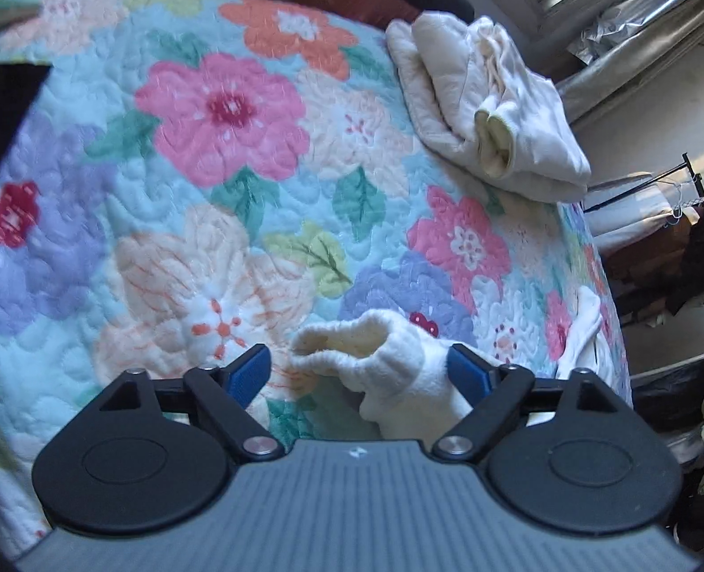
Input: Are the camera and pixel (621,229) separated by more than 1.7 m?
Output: Nope.
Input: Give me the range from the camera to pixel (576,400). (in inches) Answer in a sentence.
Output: In this image, the depth of pixel (576,400) is roughly 2.8 in.
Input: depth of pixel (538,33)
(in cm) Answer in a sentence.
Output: The distance from the camera to pixel (538,33) is 84.3 cm.
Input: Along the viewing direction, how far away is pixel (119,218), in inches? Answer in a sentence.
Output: Looking through the camera, pixel (119,218) is about 6.6 in away.
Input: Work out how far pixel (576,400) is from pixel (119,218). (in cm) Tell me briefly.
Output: Straight-line distance, pixel (576,400) to pixel (119,218): 24.0 cm.
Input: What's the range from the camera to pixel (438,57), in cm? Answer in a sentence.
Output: Along the camera's viewing axis, pixel (438,57) is 37.3 cm out.
